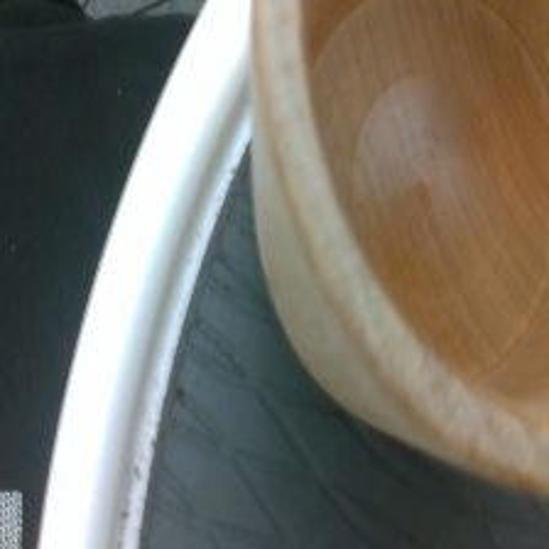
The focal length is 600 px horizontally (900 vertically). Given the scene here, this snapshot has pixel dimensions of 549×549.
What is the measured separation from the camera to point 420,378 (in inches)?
2.03

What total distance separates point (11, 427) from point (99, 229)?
2.97 inches

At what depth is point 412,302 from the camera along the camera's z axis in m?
0.106

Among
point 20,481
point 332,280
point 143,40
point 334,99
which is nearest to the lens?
point 332,280

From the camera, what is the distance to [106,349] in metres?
0.112

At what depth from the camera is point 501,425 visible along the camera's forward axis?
51 mm

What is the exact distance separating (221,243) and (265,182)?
0.203ft

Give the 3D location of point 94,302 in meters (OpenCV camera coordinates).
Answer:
(-0.036, 0.003, 0.114)

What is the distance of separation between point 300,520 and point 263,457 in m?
0.011

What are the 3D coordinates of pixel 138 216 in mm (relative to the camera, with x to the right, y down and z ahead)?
(-28, -7, 115)

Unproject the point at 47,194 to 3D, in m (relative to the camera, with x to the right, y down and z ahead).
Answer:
(-0.118, -0.027, 0.304)

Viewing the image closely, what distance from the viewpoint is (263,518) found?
11.9cm

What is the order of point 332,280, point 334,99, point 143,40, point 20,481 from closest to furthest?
1. point 332,280
2. point 334,99
3. point 20,481
4. point 143,40

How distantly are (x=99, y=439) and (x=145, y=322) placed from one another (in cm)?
1.7

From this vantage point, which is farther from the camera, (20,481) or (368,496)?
(20,481)

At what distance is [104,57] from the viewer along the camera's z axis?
1.025ft

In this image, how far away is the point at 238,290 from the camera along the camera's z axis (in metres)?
0.122

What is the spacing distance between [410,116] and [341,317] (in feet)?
0.201

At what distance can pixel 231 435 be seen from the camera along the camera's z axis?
0.120m

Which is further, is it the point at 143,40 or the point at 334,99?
the point at 143,40

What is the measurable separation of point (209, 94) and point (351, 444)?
5.4 centimetres

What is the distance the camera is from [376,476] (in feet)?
0.394

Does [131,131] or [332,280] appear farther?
[131,131]
